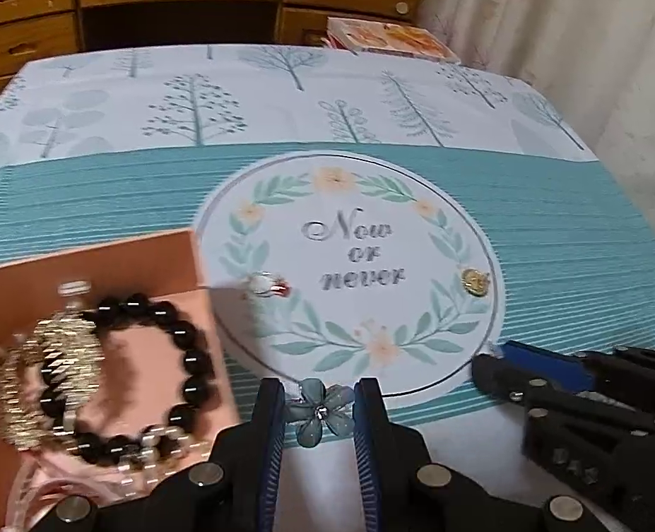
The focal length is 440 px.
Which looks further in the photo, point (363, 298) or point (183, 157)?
point (183, 157)

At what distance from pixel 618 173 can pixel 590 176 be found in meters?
0.108

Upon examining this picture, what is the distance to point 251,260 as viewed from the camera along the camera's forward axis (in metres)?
0.253

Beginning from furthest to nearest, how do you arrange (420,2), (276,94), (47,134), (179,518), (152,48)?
(420,2)
(152,48)
(276,94)
(47,134)
(179,518)

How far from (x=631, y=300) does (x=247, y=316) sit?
302 millimetres

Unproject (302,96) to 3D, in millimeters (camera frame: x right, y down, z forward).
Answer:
(-23, -160, 387)

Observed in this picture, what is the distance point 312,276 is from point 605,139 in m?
0.461

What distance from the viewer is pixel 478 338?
245 millimetres

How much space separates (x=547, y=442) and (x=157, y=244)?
0.606 feet

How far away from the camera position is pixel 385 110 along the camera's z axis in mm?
397

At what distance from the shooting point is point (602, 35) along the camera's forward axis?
0.490m

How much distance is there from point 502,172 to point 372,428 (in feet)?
1.099

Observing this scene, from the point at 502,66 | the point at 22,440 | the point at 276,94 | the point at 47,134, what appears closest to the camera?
the point at 22,440

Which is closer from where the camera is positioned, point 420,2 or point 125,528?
point 125,528

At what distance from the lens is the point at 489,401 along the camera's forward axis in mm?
220

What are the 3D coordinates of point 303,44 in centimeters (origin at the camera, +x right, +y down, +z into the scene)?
(-5.6, -55.9, 99.2)

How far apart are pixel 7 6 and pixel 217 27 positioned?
0.556 metres

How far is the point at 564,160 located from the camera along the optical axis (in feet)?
1.364

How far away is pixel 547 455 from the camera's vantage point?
0.129 meters

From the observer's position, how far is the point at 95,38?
863mm

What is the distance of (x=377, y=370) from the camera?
22.2 cm

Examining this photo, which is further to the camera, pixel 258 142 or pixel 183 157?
pixel 258 142

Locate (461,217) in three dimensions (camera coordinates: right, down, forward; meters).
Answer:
(0.100, -0.036, 0.313)
